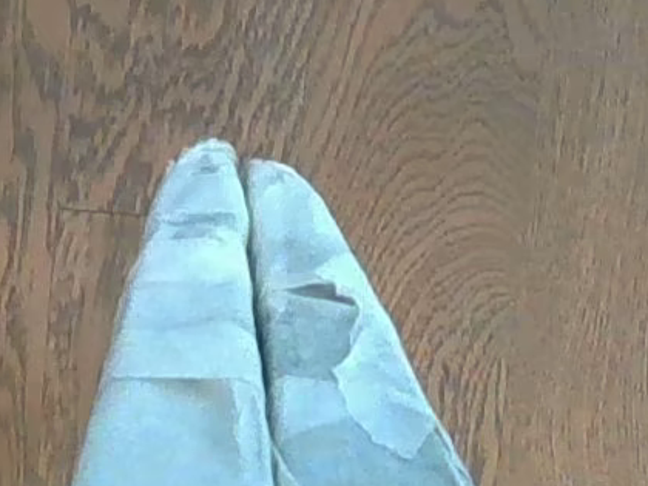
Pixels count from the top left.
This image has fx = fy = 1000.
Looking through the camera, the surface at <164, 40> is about 0.557 metres away.
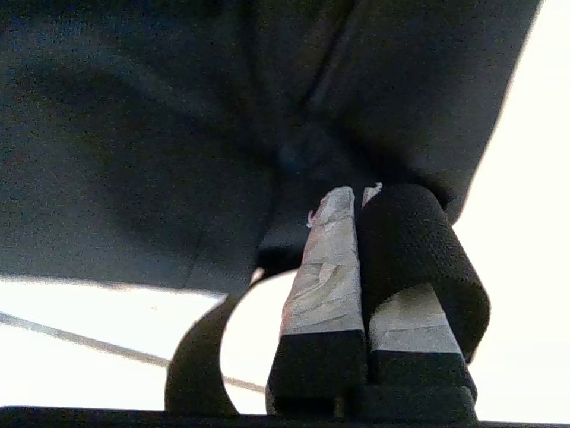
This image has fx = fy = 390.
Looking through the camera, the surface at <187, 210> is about 0.176 metres away.
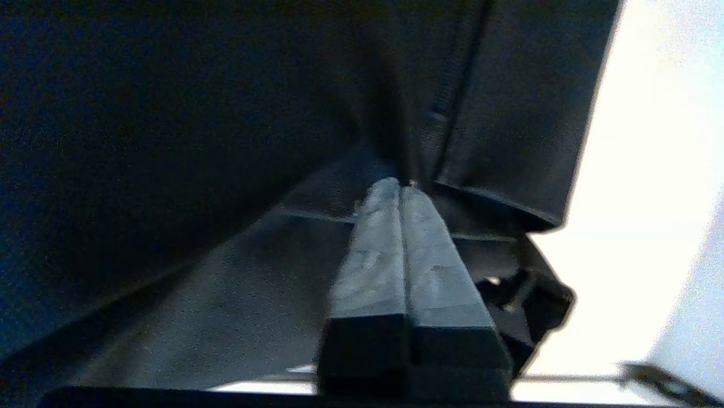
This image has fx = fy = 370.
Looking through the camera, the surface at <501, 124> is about 0.186 metres away.
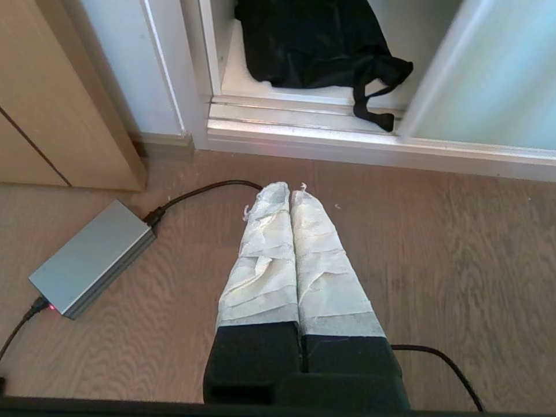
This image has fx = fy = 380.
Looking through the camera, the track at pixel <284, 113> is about 0.828 metres away.
